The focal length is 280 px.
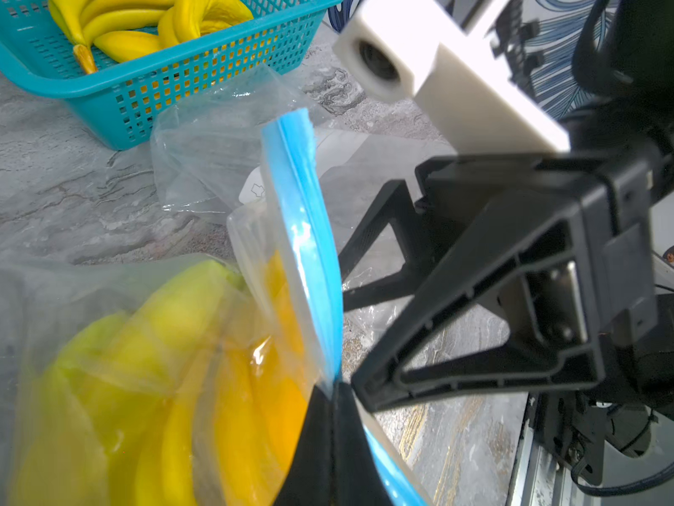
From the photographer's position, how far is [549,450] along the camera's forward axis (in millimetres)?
296

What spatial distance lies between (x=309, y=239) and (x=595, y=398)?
39.5 cm

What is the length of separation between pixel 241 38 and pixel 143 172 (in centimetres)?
16.3

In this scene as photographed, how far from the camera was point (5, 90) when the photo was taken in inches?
10.96

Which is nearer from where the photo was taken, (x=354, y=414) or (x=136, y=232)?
(x=354, y=414)

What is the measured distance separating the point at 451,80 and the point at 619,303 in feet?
0.306

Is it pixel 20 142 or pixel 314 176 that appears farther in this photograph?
pixel 20 142

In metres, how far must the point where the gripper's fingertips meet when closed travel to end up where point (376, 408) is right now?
0.023

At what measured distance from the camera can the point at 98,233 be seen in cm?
25.5

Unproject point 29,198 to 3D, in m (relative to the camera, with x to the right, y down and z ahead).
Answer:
(-0.276, -0.045, 0.249)

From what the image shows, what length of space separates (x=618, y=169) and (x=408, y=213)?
7.7cm

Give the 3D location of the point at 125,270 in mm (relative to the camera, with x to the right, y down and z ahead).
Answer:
(-187, 14, 250)

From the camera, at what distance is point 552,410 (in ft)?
1.015

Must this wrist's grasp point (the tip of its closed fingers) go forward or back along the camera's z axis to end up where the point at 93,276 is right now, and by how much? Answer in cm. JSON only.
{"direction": "forward", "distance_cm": 14.4}

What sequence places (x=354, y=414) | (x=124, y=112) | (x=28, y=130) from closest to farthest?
(x=354, y=414), (x=124, y=112), (x=28, y=130)

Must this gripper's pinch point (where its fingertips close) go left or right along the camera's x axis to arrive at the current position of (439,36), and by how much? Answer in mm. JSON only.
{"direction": "right", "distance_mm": 34}

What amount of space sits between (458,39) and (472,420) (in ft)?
1.031

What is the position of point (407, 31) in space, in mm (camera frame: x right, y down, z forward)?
(23, -67, 88)

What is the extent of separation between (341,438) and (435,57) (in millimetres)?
113

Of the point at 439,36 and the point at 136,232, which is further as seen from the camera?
the point at 136,232

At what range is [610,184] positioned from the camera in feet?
0.284

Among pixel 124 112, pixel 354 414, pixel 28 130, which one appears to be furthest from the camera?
pixel 28 130

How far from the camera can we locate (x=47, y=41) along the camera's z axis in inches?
12.12

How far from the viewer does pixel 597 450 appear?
0.302m

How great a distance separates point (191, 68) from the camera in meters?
0.257

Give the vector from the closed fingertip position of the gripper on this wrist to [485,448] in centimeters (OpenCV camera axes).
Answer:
(14.5, 13.2, 18.8)

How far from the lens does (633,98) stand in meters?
0.104
